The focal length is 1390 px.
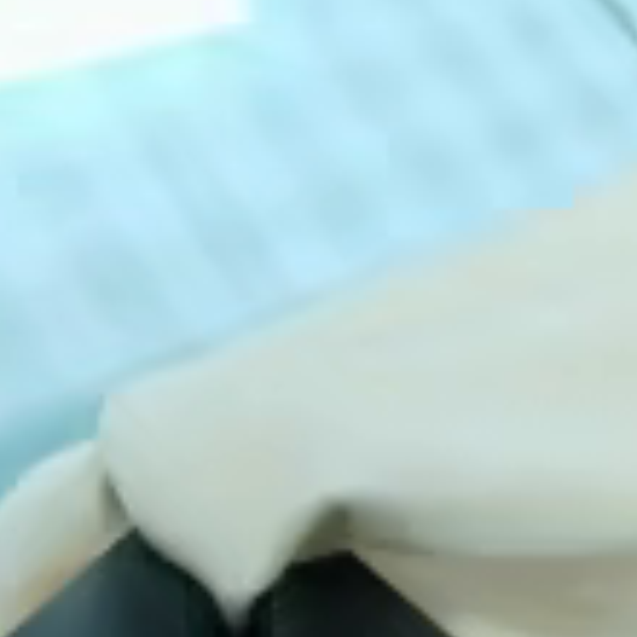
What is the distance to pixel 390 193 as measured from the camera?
857mm

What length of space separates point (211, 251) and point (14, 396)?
6.05 inches

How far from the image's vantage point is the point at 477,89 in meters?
0.940

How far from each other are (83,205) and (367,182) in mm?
185

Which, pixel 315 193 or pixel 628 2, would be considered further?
pixel 628 2

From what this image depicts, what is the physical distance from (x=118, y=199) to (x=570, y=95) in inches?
14.01

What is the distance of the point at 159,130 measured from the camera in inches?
32.06

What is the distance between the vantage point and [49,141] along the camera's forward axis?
0.779 meters

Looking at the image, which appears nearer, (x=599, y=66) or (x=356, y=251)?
(x=356, y=251)

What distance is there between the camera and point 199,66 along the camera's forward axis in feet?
2.800

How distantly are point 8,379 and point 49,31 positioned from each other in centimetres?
24.5

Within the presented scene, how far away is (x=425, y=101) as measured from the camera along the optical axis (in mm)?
915

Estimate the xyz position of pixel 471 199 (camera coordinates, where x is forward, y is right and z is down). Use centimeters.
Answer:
(88.1, 9.6, -7.5)

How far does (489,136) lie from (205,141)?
20.3 centimetres

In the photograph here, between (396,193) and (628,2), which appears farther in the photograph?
(628,2)

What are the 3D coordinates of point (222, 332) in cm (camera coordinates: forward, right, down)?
(75.2, -5.2, 0.8)

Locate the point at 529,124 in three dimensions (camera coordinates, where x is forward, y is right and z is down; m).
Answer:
(0.939, 0.141, -0.130)

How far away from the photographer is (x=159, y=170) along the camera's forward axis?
79.9 centimetres

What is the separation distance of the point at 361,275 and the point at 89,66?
204mm

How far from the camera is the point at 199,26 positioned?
872 mm

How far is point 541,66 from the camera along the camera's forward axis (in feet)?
3.199
